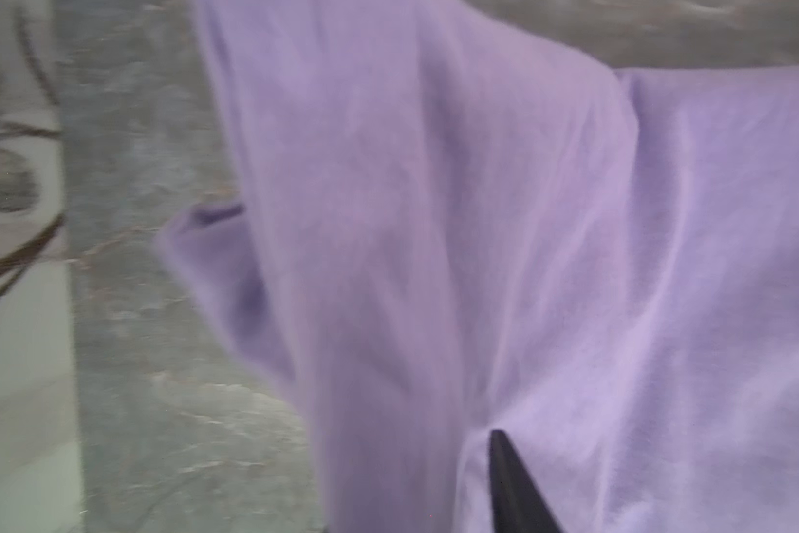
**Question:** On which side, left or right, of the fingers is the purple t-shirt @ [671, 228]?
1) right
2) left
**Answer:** 1)

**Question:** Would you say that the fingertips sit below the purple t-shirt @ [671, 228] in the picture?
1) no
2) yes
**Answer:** 2)

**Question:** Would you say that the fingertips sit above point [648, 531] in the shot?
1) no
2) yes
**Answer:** 2)

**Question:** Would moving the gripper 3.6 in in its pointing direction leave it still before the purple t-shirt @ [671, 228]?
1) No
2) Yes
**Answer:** 1)

